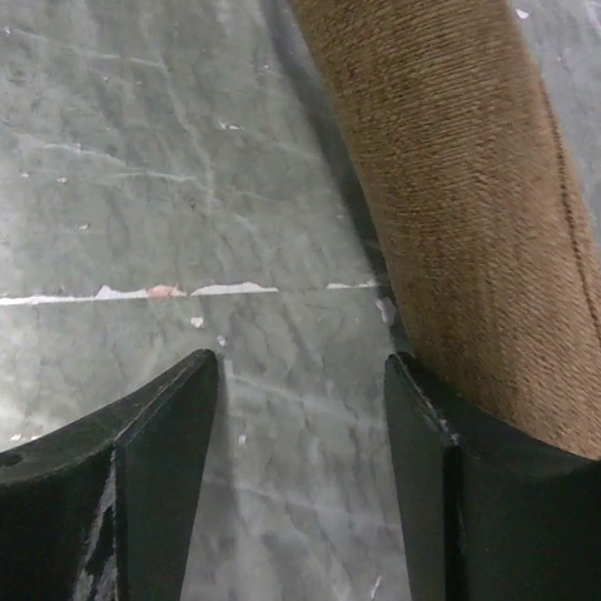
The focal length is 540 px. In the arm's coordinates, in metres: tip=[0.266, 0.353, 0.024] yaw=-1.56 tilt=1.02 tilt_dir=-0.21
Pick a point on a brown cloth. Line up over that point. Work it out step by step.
Brown cloth: pixel (423, 63)
Where the gripper would land: (286, 365)
Gap right in the image ≈ 0.017 m
Gap up in the image ≈ 0.070 m
Image right, in the arm's axes = (cos(yaw), sin(yaw)) = (cos(-1.56), sin(-1.56)) = (0.011, -1.000)
Image up, in the arm's axes = (-sin(yaw), cos(yaw)) = (1.000, 0.011)
Move = gap right × image right + gap up × image up = 0.017 × (0.011, -1.000) + 0.070 × (1.000, 0.011) = (0.070, -0.016) m
New position = tip + move = (0.266, 0.353) + (0.070, -0.016) = (0.336, 0.337) m
Distance to move = √(0.070² + (-0.016)²) = 0.072 m
Already lined up (within 0.02 m)? 0.072 ≥ 0.02, so no
